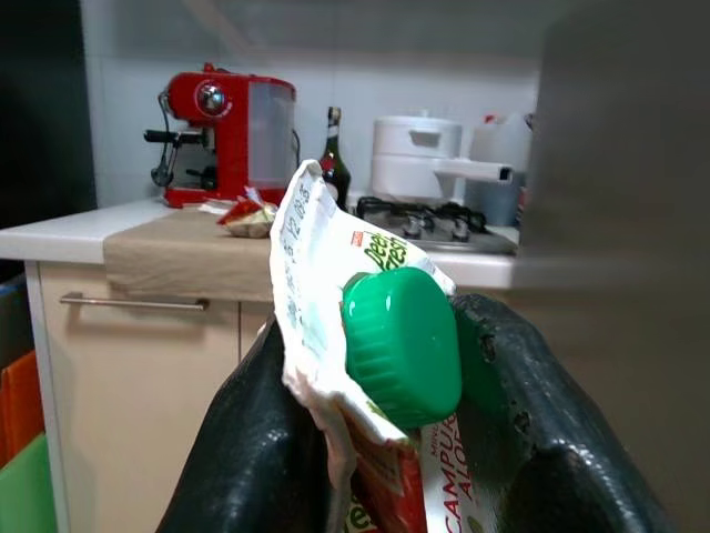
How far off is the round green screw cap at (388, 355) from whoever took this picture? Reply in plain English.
The range from the camera to the round green screw cap at (388, 355) is 2.8 inches.

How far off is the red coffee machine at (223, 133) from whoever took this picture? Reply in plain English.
The range from the camera to the red coffee machine at (223, 133) is 35.4 inches.

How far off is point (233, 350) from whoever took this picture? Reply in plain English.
The range from the camera to point (233, 350) is 26.0 inches.

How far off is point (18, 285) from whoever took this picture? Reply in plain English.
The range from the camera to point (18, 285) is 25.2 inches.

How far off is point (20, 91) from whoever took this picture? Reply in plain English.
The range from the camera to point (20, 91) is 33.2 inches.

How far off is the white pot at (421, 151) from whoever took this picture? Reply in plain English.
The range from the camera to the white pot at (421, 151) is 34.7 inches.

